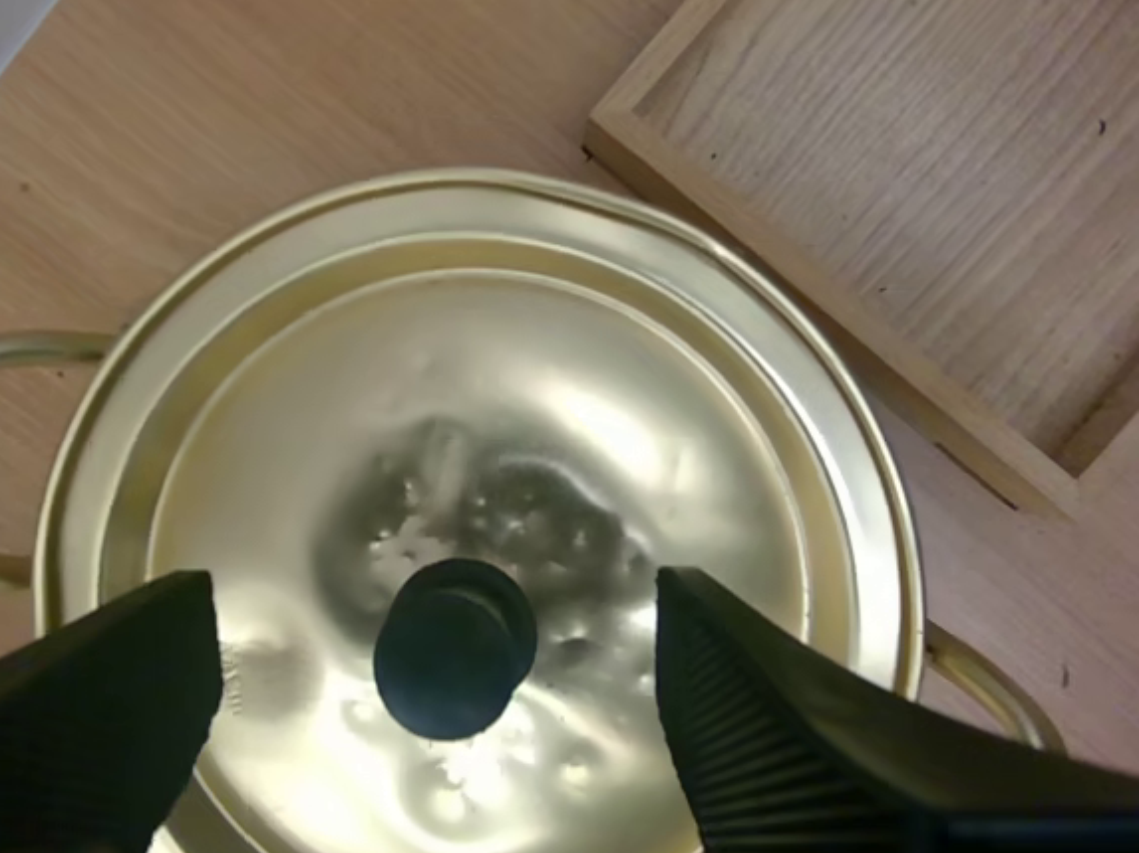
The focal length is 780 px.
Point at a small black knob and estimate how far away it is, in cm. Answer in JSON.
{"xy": [456, 643], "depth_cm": 12.1}
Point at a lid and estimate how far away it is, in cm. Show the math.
Pixel: (517, 374)
Edges: (42, 528), (911, 528)
Size in the image = 911 − 42 = 869 px
True size ≈ 16.4 cm
Distance = focal length × true size ÷ size in the image = 780 × 16.4 ÷ 869 = 14.7 cm
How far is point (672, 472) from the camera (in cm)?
14.6
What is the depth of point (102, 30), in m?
0.226
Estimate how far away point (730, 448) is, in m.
0.147
